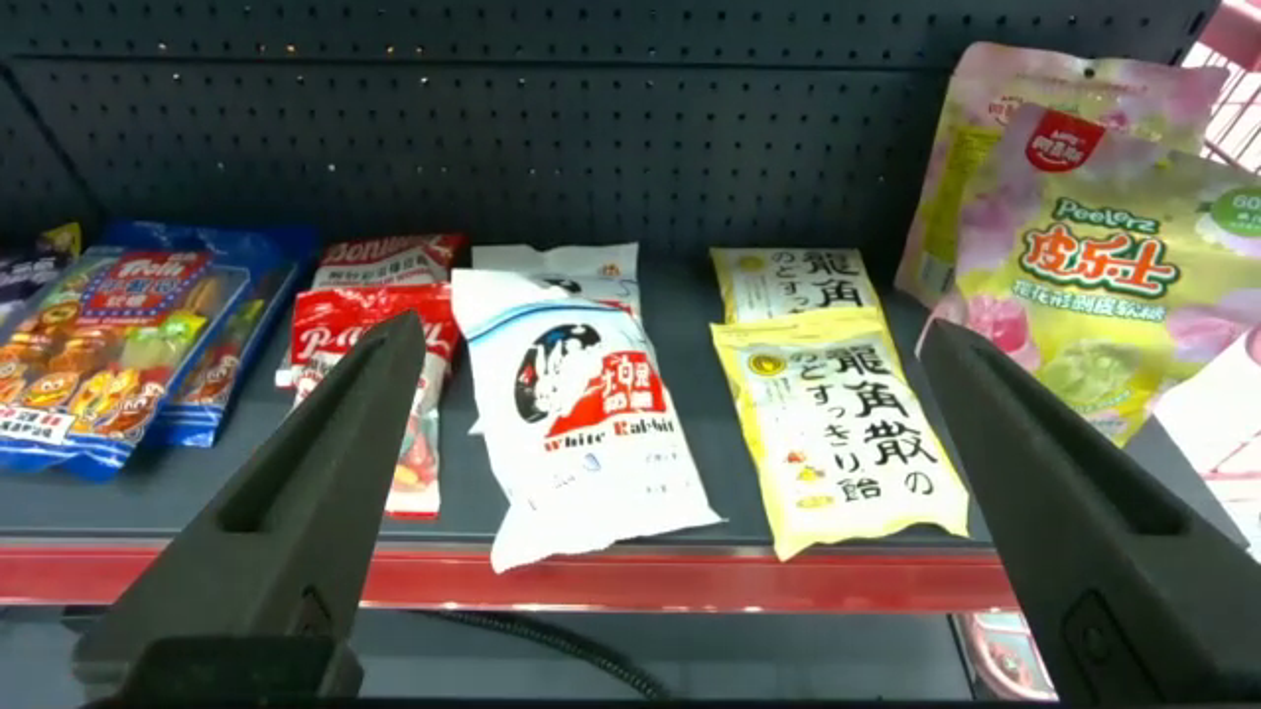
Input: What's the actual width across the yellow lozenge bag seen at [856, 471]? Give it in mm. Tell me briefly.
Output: The yellow lozenge bag seen at [856, 471] measures 105 mm across.
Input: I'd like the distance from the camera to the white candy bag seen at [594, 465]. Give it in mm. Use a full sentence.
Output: The white candy bag seen at [594, 465] sits 330 mm from the camera.
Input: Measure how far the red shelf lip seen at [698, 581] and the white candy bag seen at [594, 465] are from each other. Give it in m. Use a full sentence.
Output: The distance from the red shelf lip seen at [698, 581] to the white candy bag seen at [594, 465] is 0.085 m.
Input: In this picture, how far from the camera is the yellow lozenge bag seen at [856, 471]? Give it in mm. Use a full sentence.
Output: The distance from the camera to the yellow lozenge bag seen at [856, 471] is 351 mm.
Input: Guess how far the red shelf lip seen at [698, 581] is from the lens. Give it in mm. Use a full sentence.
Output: Looking through the camera, the red shelf lip seen at [698, 581] is about 345 mm away.
